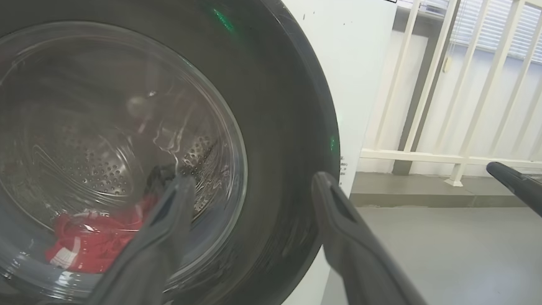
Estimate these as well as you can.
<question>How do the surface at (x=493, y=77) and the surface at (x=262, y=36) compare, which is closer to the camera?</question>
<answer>The surface at (x=262, y=36).</answer>
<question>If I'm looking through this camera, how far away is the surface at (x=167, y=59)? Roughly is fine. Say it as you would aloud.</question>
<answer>Twenty-eight centimetres.</answer>
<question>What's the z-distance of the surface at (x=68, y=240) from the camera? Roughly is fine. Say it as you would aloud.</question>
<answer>Thirty-six centimetres.</answer>
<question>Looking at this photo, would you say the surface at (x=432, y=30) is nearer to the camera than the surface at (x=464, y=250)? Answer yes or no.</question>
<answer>No.</answer>
